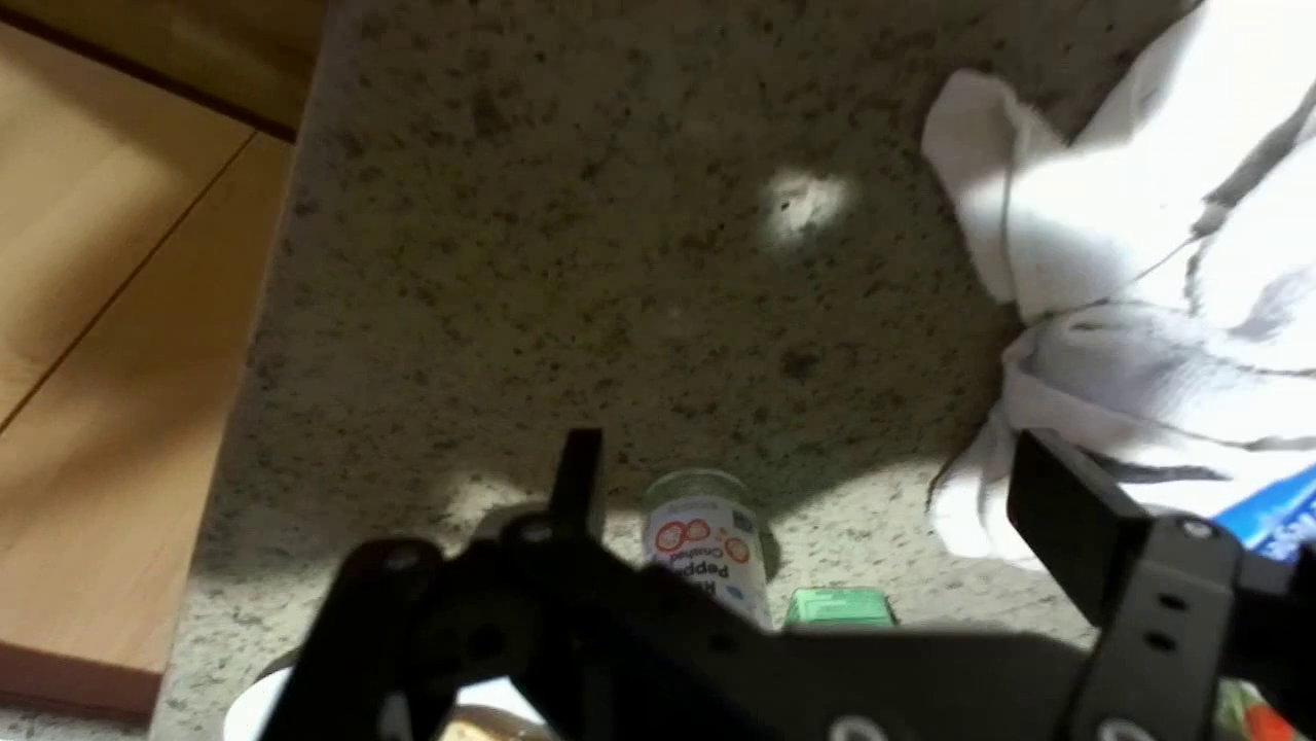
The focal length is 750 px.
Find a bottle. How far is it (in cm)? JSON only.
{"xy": [709, 545], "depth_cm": 26.7}
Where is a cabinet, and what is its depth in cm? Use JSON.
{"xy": [122, 341], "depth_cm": 67.5}
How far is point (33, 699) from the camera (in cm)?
46.9
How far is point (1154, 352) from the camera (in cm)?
22.4
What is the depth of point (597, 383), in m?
0.268
